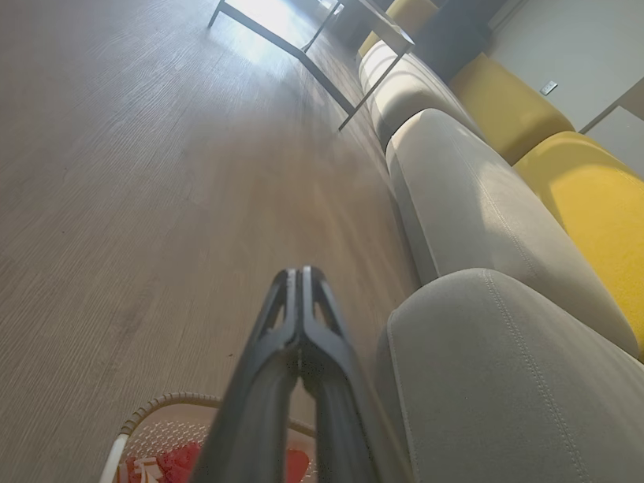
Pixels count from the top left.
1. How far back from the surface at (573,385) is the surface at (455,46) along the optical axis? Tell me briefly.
Roughly 2.07 metres.
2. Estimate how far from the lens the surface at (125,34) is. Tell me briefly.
Approximately 1.13 metres.
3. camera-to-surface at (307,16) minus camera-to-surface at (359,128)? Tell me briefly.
Looks like 0.96 metres.
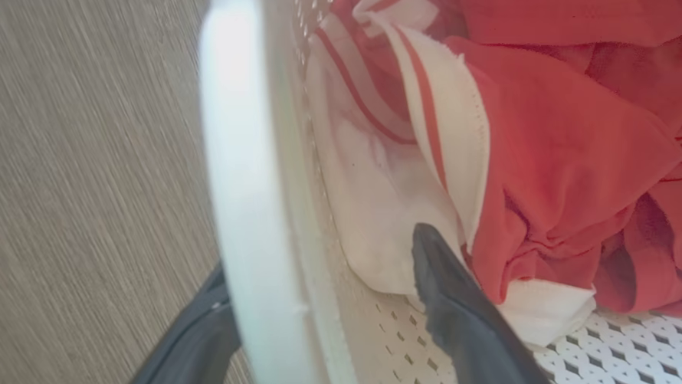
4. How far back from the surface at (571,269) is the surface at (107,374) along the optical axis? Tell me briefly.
Roughly 0.08 metres.
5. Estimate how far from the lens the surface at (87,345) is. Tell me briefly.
Approximately 0.24 metres.
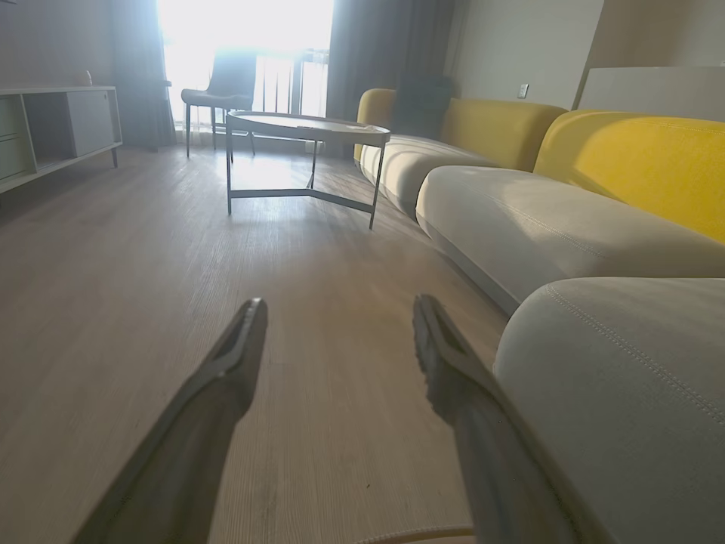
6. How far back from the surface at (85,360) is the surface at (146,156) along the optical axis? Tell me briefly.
Roughly 1.82 metres.
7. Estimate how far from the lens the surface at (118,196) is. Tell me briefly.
Approximately 1.83 metres.
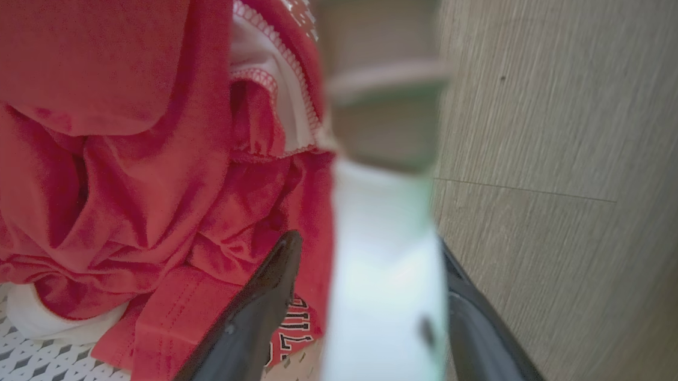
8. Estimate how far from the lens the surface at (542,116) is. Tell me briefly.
Approximately 0.15 metres.
